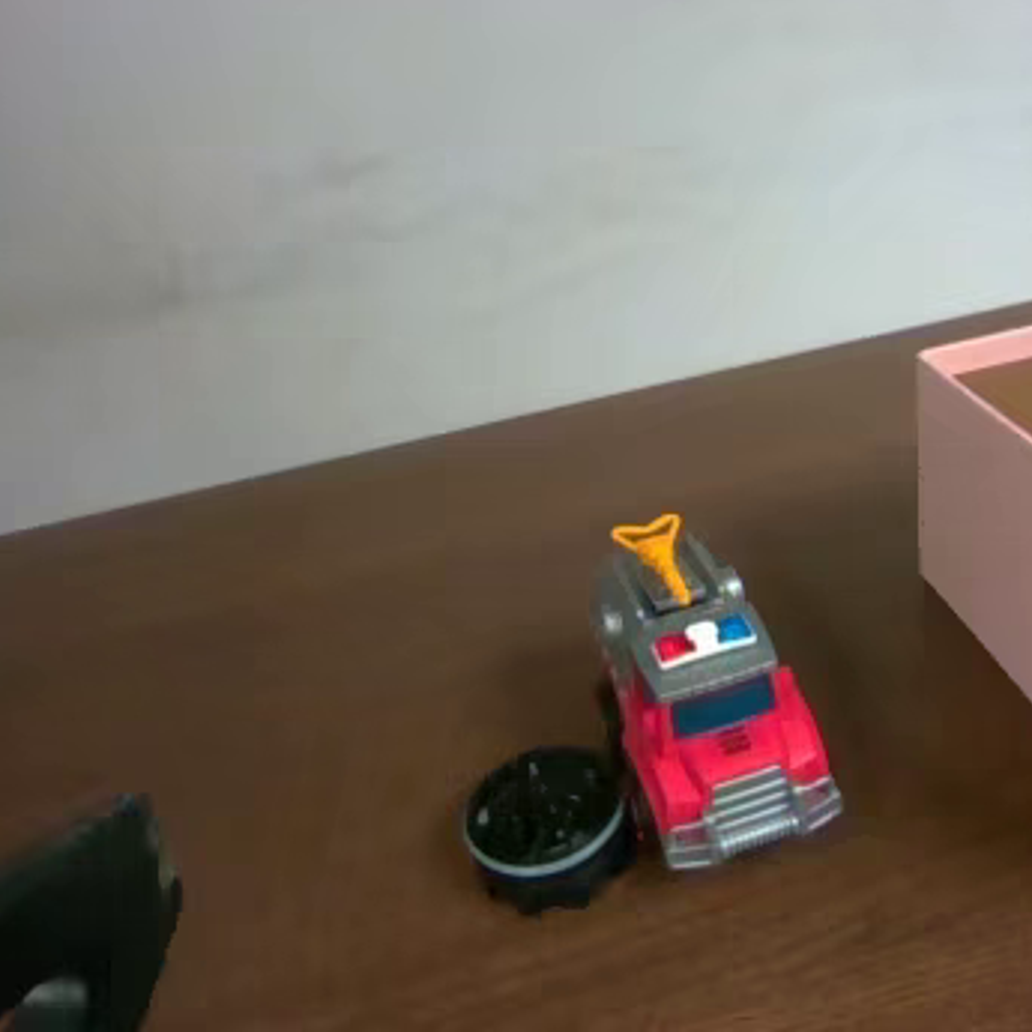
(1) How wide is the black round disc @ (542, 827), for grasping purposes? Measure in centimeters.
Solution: About 5.2 centimeters, judging by the image.
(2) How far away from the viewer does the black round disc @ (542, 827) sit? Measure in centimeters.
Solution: 30.3 centimeters, roughly.
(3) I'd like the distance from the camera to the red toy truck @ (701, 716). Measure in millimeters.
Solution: The red toy truck @ (701, 716) sits about 286 millimeters away.
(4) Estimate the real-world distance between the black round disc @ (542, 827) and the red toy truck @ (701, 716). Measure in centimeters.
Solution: Around 6.4 centimeters.
